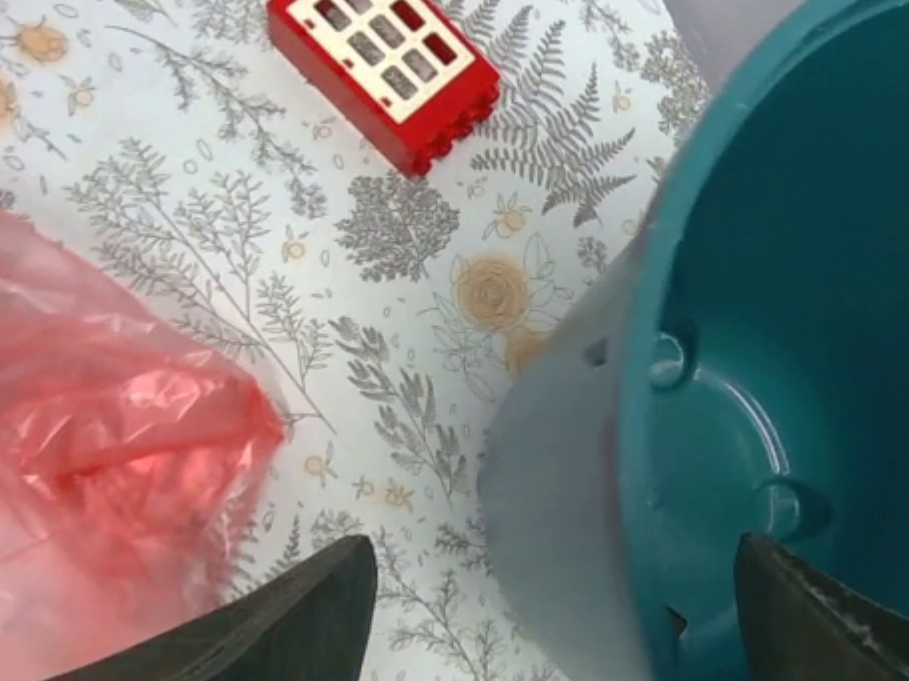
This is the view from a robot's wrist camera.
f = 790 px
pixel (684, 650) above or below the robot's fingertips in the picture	below
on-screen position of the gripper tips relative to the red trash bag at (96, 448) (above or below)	below
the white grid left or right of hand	left
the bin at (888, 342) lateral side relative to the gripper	right
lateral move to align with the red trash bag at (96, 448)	left: 18.9 centimetres
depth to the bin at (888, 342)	33.2 centimetres
